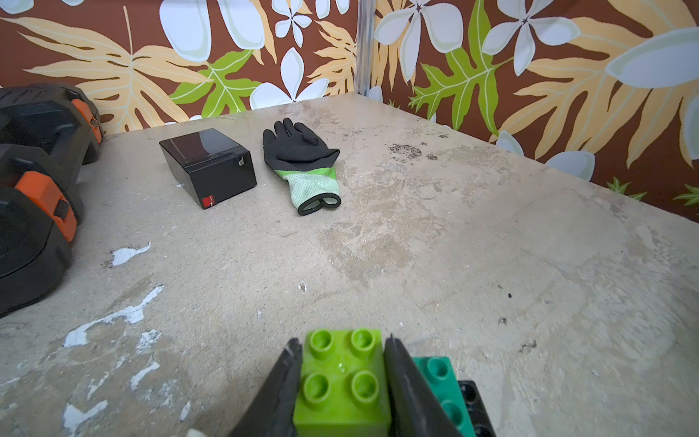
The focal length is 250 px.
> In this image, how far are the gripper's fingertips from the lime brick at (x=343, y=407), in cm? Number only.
2.0
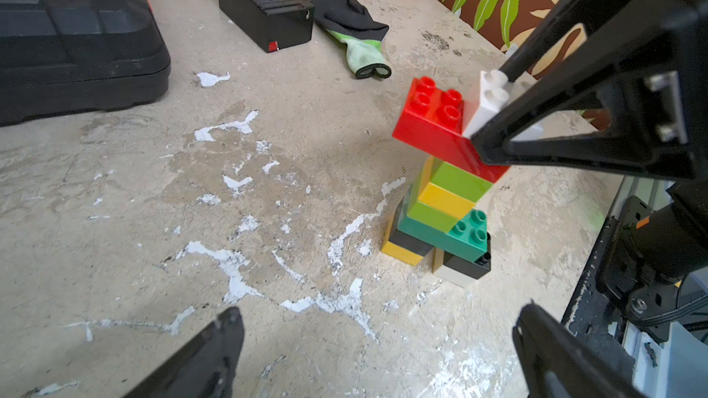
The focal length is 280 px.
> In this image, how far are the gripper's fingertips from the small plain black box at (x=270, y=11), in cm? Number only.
33.1
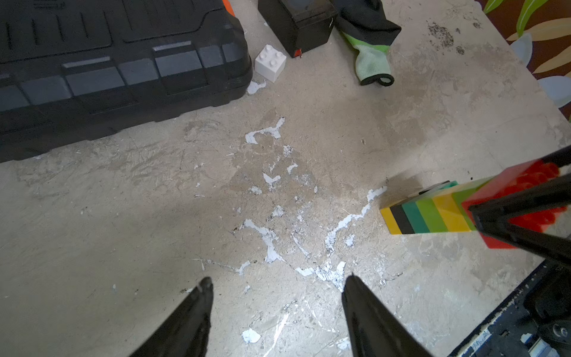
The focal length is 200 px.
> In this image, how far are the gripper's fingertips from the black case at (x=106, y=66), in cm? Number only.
20.9
